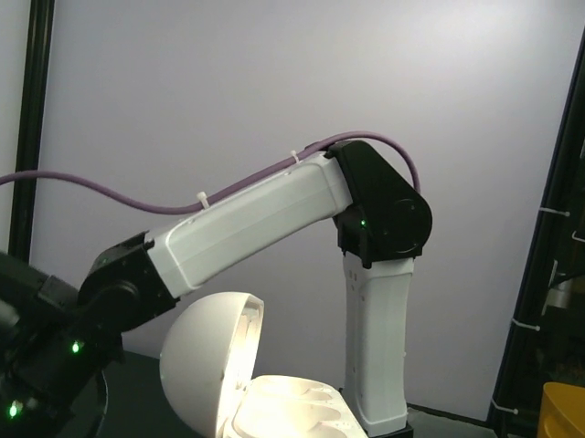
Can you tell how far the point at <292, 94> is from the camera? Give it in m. 0.73 meters
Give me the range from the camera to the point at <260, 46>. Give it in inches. 29 inches
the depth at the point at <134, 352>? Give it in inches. 31 inches
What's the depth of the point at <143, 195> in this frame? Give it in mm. 787 millimeters
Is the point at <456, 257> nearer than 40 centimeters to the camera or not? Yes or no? No
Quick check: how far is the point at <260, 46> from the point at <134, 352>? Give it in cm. 65 centimeters
